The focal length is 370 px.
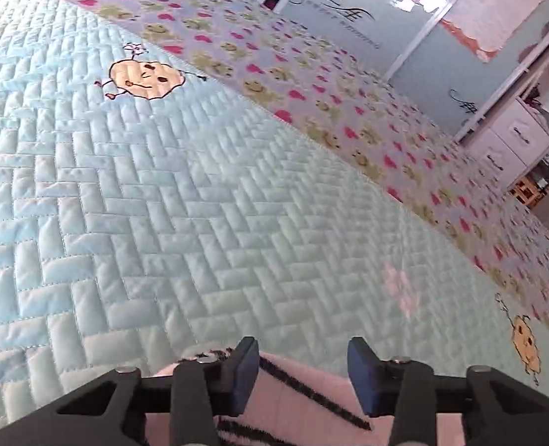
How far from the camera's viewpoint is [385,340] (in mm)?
261

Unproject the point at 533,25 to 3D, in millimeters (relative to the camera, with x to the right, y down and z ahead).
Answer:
(1403, -1153, 1463)

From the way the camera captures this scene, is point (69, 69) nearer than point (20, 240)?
No

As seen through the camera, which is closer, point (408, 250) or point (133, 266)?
point (133, 266)

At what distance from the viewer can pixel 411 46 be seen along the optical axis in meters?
1.699

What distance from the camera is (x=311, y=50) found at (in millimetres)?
795

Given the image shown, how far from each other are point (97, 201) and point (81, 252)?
1.64 inches

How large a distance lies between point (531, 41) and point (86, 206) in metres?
2.274

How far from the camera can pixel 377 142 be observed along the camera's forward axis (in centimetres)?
57.2

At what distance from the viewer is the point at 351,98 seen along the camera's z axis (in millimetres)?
675

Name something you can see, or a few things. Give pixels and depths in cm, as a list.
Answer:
- pale green quilted bedspread [159, 217]: 23.5 cm

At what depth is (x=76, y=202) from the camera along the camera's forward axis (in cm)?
20.9

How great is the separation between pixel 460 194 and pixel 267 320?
0.558 m

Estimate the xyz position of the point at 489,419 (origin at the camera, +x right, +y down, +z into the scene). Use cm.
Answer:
(4.5, 4.1, 6.1)

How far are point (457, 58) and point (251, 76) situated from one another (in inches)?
66.67

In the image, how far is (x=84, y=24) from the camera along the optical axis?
0.378m

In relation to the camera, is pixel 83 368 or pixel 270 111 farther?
pixel 270 111

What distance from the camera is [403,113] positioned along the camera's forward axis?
819 mm
